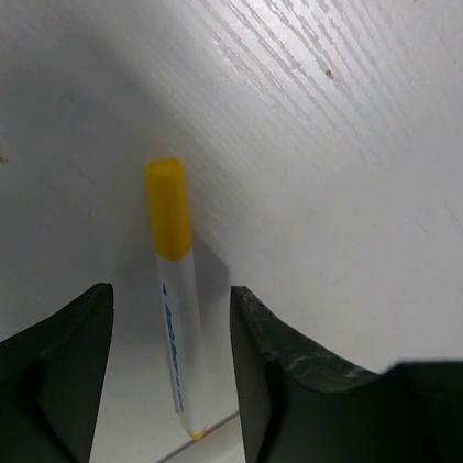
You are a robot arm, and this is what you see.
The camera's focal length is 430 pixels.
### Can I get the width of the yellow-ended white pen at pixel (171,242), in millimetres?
13mm

